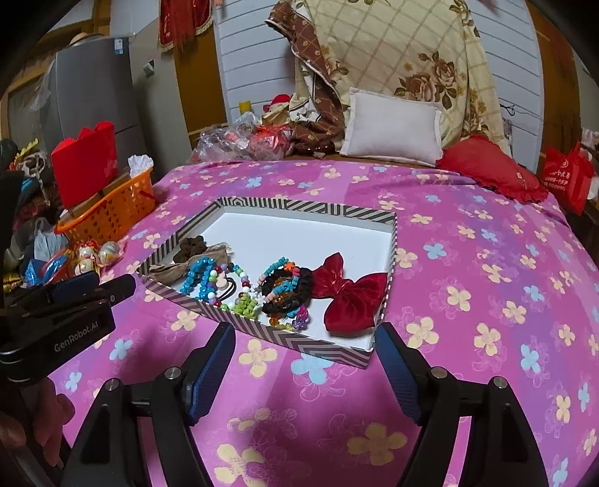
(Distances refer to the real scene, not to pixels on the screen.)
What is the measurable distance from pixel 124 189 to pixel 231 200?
0.314 metres

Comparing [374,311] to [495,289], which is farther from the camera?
[495,289]

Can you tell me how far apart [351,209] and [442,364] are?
0.813 ft

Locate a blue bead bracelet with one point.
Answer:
(197, 275)

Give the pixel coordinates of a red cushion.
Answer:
(490, 168)

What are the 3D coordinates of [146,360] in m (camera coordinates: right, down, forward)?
(-0.178, 0.108, 0.205)

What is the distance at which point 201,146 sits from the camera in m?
0.773

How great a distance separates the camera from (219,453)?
13.4 cm

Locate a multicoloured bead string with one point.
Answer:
(228, 281)

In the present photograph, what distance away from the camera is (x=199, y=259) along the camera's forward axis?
11.59 inches

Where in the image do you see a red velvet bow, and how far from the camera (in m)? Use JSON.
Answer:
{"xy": [350, 294], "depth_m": 0.226}

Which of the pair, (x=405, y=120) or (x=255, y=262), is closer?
(x=255, y=262)

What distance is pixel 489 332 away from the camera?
18.5 centimetres

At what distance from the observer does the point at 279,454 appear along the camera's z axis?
0.445 feet

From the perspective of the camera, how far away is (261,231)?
0.371 m

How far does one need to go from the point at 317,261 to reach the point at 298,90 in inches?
38.02

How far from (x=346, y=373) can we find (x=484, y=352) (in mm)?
151

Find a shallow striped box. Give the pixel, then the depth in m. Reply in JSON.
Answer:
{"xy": [299, 205], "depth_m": 0.368}

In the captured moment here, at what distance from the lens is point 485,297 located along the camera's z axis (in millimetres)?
222

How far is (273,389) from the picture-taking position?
0.182 m

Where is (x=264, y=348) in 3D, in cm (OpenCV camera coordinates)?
(-3.6, 8.0, 21.4)

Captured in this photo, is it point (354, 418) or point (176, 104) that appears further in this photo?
point (176, 104)

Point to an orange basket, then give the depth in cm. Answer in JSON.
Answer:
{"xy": [112, 210], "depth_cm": 41.0}
